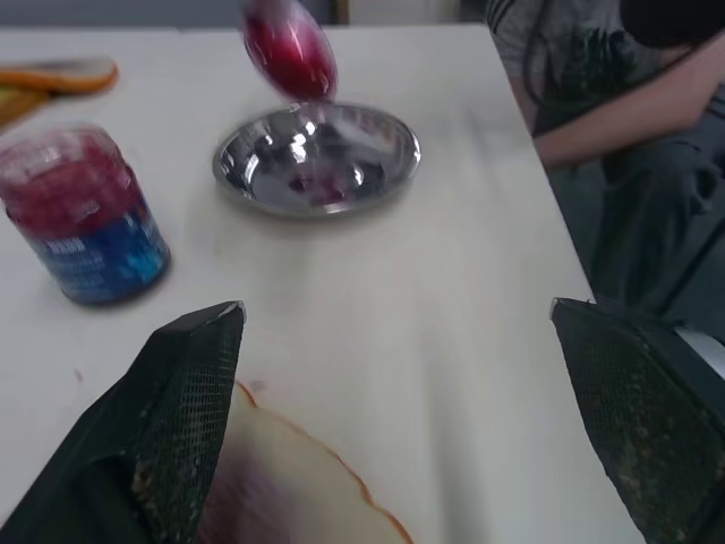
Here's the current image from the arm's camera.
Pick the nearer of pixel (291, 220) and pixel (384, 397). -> pixel (384, 397)
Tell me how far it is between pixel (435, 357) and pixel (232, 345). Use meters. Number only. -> 0.139
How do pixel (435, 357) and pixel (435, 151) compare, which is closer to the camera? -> pixel (435, 357)
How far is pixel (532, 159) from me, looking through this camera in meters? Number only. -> 0.342
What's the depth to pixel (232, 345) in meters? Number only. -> 0.091
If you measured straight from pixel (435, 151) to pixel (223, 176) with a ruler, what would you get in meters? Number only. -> 0.162
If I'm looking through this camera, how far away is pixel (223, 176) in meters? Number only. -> 0.290
